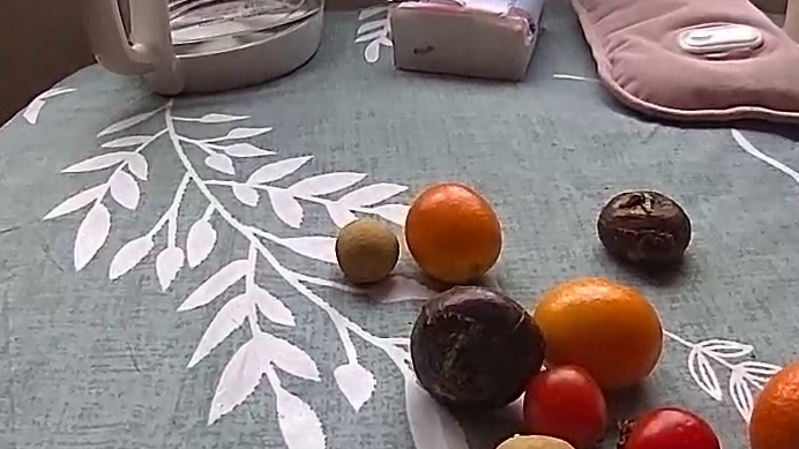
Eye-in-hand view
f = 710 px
**Scanning this photo from bottom to top, which do you reach first, the smaller orange at (x=455, y=239) or the small red cherry tomato at (x=667, y=448)?
A. the smaller orange
B. the small red cherry tomato**
B

**If an editor dragged the two together until they overlapped, respecting occlusion by depth, which of the small red cherry tomato at (x=667, y=448) or the smaller orange at (x=455, y=239) would get covered?
A. the small red cherry tomato
B. the smaller orange**
B

**For the small red cherry tomato at (x=667, y=448) to come late in a sideways sweep across the picture, which side should the sweep start on, right or left?
A. right
B. left**
B

**Always grabbing the leftmost remaining item in view, which of the small red cherry tomato at (x=667, y=448) or the smaller orange at (x=455, y=239) gets picked second?
A. the small red cherry tomato
B. the smaller orange**
A

**Would a stick that only spans the distance from the camera to the smaller orange at (x=455, y=239) be long enough to touch the small red cherry tomato at (x=667, y=448) from the camera?
A. no
B. yes**
B

